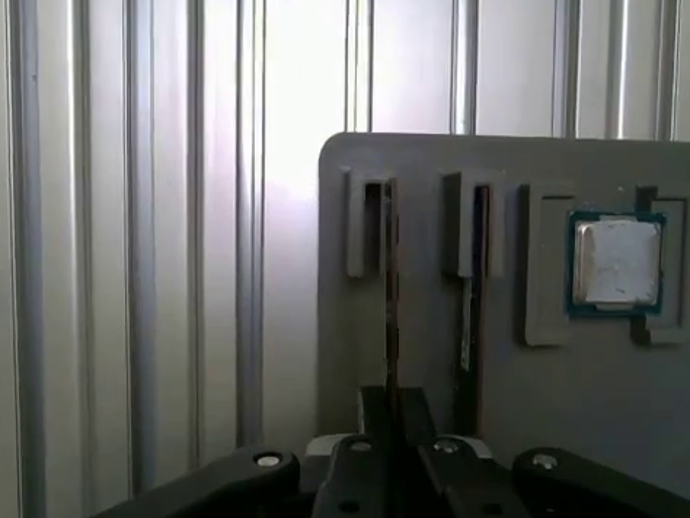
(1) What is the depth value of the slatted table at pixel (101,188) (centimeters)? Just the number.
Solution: 21
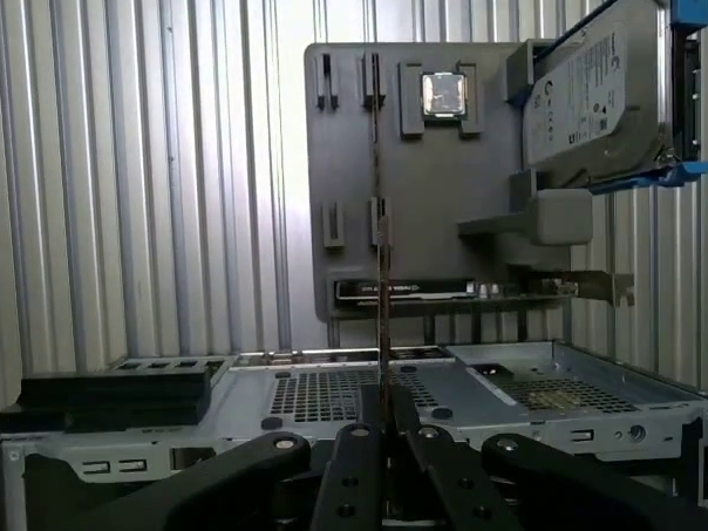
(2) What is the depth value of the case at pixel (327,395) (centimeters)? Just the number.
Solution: 26
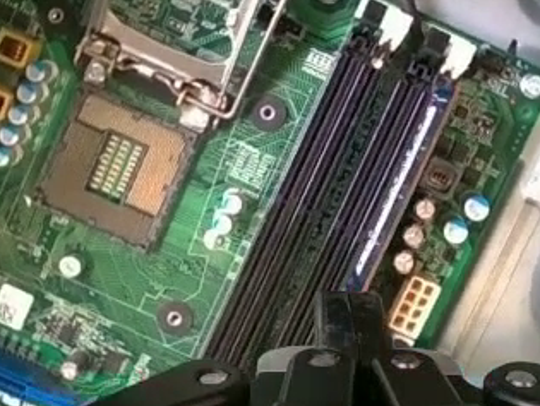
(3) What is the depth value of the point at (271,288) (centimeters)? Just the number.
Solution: 22
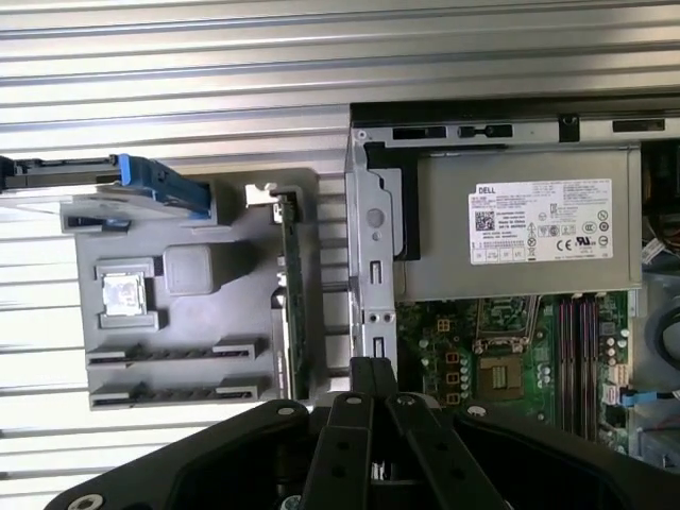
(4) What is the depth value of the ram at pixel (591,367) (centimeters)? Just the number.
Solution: 37
